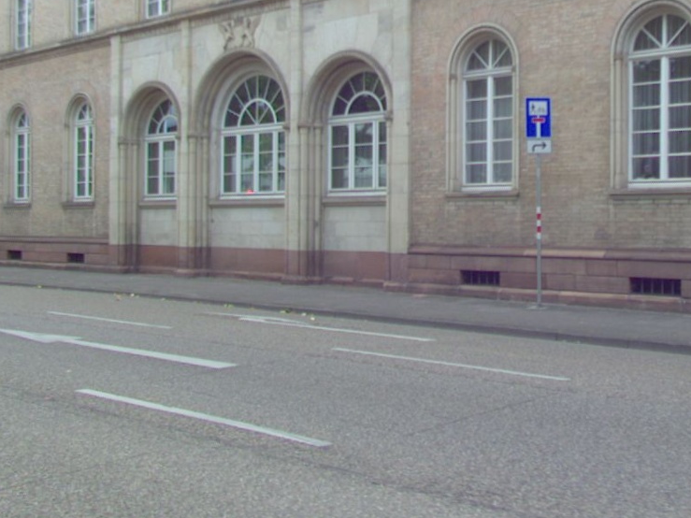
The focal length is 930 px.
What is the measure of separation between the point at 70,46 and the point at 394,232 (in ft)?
40.0

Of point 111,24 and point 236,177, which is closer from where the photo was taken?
point 236,177

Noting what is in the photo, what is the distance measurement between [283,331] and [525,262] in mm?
4712

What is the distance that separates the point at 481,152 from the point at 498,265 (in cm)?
221

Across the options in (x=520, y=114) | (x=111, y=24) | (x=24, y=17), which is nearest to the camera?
(x=520, y=114)

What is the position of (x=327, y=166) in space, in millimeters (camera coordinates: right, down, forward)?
(-345, -1836, 19082)

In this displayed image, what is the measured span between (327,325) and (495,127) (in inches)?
195

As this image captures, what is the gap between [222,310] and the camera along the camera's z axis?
15.9 m

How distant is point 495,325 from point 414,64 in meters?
5.99

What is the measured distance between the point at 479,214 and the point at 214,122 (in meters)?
7.98

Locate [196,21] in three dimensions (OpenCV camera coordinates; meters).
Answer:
(-3.34, -5.23, 21.22)

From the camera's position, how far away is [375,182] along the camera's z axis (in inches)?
717

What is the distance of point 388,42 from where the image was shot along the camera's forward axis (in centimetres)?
1726

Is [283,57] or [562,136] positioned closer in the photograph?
[562,136]

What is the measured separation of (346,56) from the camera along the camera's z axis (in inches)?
705

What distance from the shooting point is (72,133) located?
2539cm

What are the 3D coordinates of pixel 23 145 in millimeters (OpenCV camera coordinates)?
(-9123, -3189, 27325)

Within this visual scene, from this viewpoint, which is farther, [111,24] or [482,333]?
[111,24]

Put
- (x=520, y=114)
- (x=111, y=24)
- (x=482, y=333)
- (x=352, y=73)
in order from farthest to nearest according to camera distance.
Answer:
(x=111, y=24), (x=352, y=73), (x=520, y=114), (x=482, y=333)

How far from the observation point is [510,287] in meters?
15.4

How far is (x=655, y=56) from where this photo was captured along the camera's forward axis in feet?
45.1

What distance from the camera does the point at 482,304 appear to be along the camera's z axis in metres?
15.4

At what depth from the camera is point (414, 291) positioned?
16748 mm
